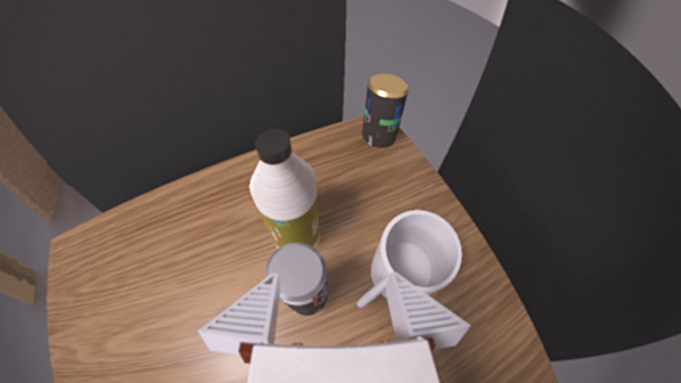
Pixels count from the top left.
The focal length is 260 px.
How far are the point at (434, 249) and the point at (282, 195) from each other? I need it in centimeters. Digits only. 21.4
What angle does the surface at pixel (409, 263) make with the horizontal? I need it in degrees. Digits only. 0
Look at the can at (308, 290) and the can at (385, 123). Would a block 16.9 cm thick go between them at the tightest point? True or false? True
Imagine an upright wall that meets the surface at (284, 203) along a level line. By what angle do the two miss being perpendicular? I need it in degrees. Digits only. 61
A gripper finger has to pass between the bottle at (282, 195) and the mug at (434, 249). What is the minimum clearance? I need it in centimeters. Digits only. 7.8
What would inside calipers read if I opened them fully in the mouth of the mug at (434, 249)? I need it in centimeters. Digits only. 8.6
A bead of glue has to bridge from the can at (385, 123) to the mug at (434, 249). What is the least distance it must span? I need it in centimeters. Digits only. 17.2
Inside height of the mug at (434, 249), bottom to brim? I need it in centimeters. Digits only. 8.2
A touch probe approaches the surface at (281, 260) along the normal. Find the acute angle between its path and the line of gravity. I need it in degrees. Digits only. 0
